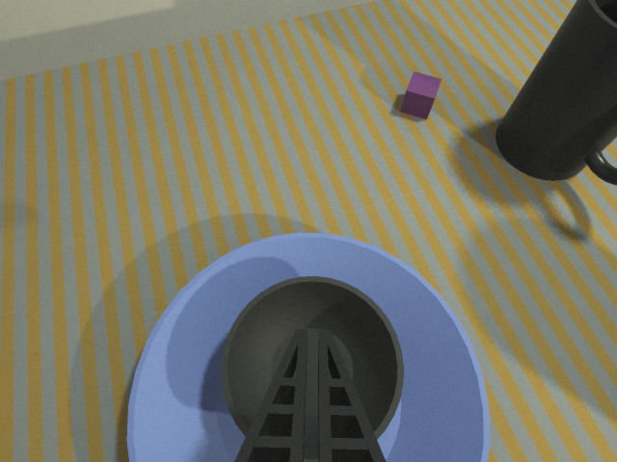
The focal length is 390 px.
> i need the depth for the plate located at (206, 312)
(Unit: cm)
21.9
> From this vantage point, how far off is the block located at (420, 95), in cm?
28.7
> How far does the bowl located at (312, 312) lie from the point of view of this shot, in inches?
8.6
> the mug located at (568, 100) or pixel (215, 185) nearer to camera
mug located at (568, 100)
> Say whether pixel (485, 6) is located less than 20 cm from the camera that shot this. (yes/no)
no
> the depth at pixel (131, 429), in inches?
7.2
